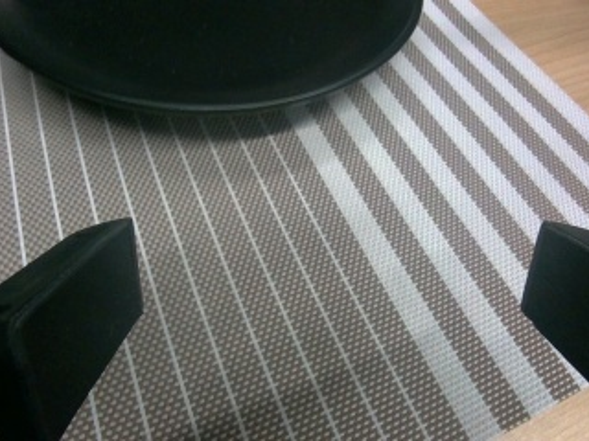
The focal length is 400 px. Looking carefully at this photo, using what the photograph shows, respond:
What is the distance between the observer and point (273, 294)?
140mm

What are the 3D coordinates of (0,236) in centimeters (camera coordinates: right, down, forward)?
(-10.4, 0.6, 14.1)

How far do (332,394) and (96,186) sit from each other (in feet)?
0.380

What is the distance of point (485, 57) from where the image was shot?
22.2 cm

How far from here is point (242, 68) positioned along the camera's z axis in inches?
7.15

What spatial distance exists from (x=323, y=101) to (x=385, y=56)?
3.6 centimetres

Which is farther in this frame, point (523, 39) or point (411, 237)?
point (523, 39)

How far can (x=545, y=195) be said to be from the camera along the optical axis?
17.6cm

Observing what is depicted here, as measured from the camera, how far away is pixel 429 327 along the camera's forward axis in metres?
0.140

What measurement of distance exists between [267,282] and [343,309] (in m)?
0.028

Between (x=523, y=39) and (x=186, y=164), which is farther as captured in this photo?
(x=523, y=39)

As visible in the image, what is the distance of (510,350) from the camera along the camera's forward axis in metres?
0.139

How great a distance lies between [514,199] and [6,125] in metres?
0.218

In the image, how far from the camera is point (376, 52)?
0.563ft

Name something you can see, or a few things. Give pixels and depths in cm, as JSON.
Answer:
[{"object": "striped placemat", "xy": [317, 228], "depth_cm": 15.5}]

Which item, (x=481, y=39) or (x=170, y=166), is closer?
(x=170, y=166)

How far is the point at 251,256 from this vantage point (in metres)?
0.147

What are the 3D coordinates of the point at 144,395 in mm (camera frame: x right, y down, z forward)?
(-45, 53, 120)
